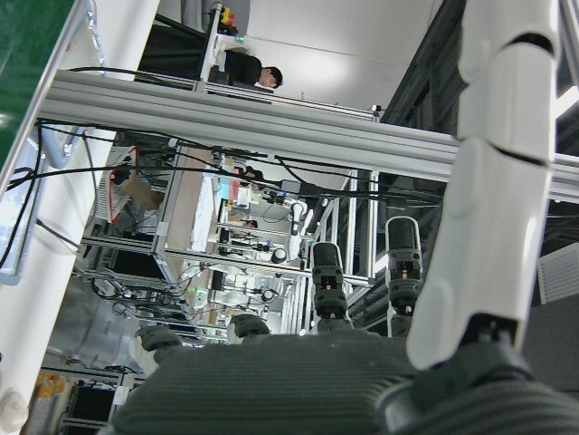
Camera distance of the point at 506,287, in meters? 0.096 meters
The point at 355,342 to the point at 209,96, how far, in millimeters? 504 millimeters
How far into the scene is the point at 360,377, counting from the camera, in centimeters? 10.1 centimeters
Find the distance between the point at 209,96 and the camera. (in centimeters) 56.2 centimeters
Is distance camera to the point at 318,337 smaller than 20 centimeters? yes
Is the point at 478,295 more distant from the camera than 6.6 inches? no
